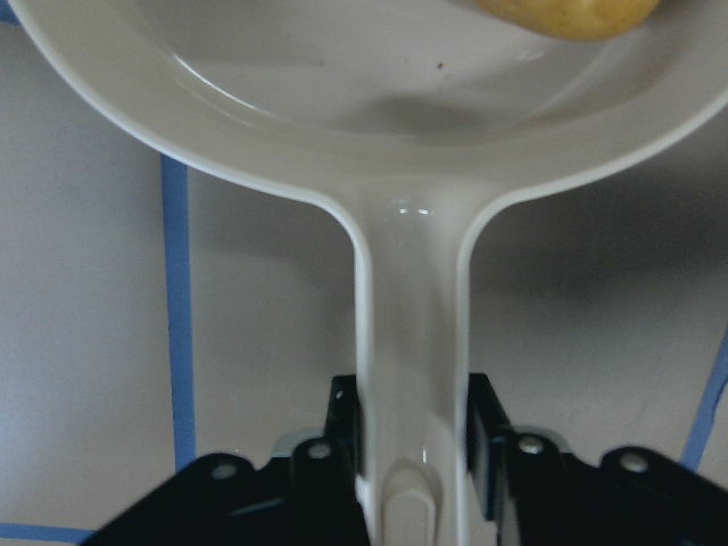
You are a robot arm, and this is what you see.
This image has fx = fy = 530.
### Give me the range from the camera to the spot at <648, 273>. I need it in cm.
roughly 21.8 cm

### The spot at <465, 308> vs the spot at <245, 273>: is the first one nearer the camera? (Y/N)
Y

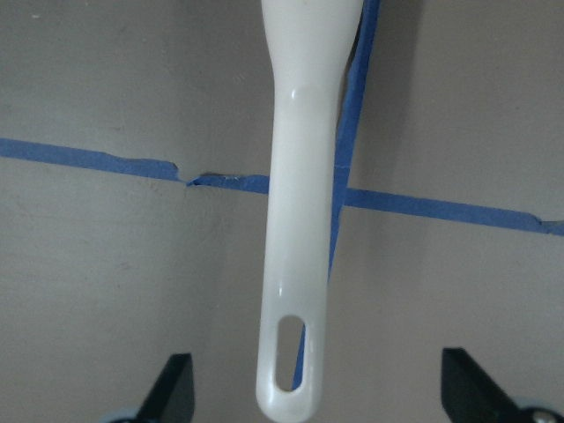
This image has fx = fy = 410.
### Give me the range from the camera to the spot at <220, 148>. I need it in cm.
roughly 21.0 cm

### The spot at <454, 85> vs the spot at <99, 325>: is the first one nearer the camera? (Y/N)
Y

